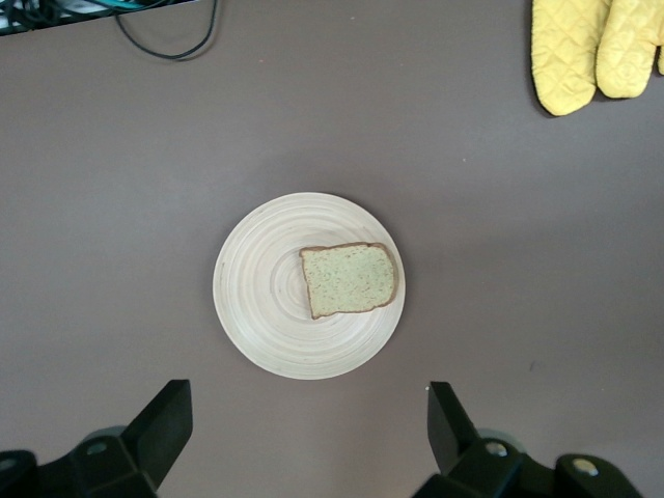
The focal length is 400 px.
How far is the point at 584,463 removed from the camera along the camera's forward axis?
0.10 meters

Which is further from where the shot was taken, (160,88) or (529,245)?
(529,245)

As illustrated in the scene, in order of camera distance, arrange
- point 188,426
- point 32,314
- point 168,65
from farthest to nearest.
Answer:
point 32,314 → point 168,65 → point 188,426

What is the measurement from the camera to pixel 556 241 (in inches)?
26.39

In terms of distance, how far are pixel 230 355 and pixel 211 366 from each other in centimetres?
4.0

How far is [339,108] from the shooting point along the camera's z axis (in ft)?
2.08

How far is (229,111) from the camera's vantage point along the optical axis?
62.9 centimetres

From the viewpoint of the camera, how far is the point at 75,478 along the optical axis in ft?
0.31

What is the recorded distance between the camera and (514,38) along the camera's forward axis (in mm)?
625

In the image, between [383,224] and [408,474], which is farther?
[408,474]

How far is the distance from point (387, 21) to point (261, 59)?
203 millimetres

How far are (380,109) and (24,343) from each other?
2.314ft

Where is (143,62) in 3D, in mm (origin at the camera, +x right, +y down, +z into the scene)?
(-296, -295, 616)

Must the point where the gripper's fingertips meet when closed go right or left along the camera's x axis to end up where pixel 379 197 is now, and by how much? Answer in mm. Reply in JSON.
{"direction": "right", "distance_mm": 82}

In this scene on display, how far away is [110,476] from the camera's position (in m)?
0.09

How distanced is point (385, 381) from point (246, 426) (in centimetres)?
25.7

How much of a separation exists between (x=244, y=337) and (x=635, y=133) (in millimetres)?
722

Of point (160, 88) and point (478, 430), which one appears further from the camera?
point (478, 430)

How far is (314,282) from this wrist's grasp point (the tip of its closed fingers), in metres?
0.48

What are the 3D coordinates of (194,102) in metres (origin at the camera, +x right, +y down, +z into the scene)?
(-0.220, -0.237, 0.626)

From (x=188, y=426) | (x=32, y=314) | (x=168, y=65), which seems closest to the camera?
(x=188, y=426)

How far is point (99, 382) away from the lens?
682mm

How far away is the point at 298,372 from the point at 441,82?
52.5 centimetres

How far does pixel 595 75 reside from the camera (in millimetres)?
622

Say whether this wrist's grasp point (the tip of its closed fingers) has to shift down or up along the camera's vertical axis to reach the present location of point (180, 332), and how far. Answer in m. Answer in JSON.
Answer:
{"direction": "down", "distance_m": 0.071}

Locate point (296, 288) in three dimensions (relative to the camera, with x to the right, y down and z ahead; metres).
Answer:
(-0.065, 0.059, 0.667)

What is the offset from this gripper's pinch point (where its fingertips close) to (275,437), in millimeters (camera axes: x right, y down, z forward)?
(-95, 262, 542)
